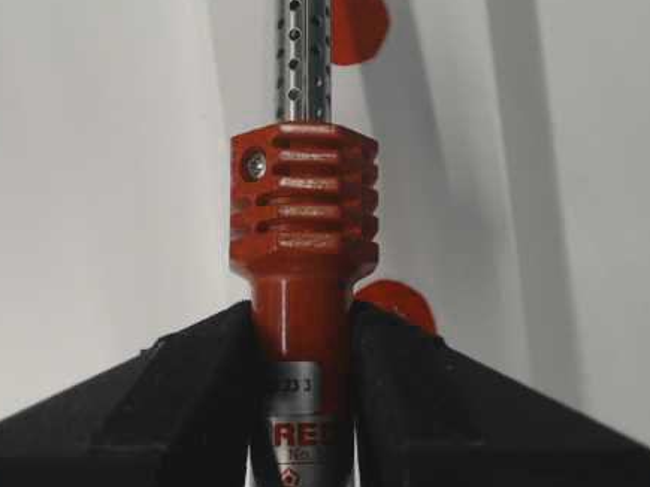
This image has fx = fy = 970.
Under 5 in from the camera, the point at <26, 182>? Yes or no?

No

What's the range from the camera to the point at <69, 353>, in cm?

21.4 cm

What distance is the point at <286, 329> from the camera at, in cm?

14.3 cm

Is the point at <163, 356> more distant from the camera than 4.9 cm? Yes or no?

Yes

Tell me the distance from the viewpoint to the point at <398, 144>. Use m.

0.200 m

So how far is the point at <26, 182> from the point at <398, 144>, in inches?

3.2 in

